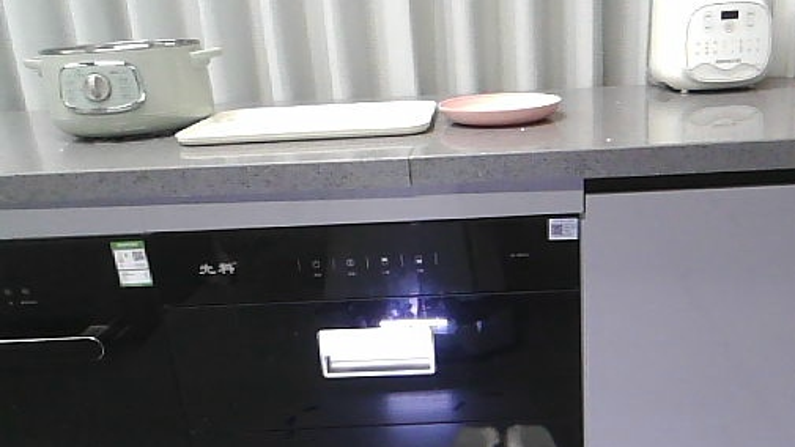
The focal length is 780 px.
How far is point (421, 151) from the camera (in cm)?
103.9
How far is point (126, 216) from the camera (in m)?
1.030
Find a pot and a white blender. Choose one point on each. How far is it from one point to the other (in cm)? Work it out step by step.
Pot: pixel (131, 87), depth ≈ 115.3 cm
White blender: pixel (712, 3), depth ≈ 131.6 cm
Gap in the image plane ≈ 90.9 cm
Depth gap = 131.6 − 115.3 = 16.3 cm
Total distance = √(gap in the image plane² + depth gap²) = √(90.9² + 16.3²) = 92.3 cm
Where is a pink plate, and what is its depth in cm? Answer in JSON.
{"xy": [498, 109], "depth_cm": 120.3}
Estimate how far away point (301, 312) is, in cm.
110.3
